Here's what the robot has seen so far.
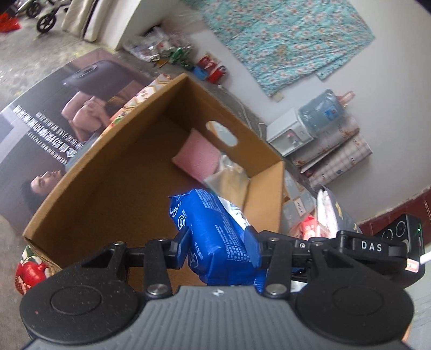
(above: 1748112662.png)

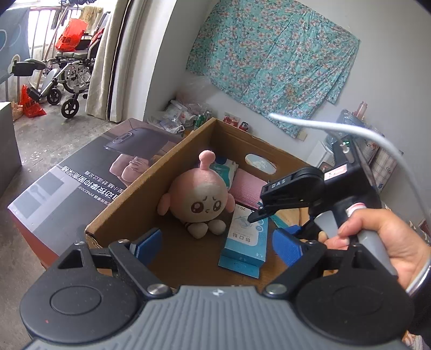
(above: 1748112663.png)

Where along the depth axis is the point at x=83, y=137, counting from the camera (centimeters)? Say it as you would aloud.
One hundred sixteen centimetres.
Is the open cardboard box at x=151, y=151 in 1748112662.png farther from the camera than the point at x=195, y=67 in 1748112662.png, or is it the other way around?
The point at x=195, y=67 in 1748112662.png.
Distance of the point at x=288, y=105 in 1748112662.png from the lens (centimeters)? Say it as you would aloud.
One hundred seventy-five centimetres.
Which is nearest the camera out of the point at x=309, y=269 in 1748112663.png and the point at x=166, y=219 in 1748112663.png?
The point at x=309, y=269 in 1748112663.png.
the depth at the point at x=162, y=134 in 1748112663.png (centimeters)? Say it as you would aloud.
Sixty-six centimetres.
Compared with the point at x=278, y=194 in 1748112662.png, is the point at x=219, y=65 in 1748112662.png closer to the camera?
No.
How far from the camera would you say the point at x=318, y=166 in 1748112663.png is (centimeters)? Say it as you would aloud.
One hundred sixty centimetres.
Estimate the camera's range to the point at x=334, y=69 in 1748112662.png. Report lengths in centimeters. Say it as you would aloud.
One hundred thirty-five centimetres.
